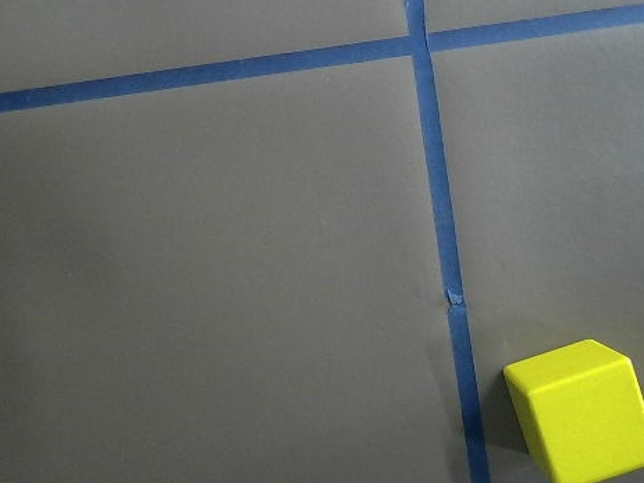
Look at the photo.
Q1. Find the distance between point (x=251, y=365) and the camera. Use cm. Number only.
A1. 33.8

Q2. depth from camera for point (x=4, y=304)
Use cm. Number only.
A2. 34.5

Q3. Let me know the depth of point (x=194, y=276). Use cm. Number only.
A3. 33.9

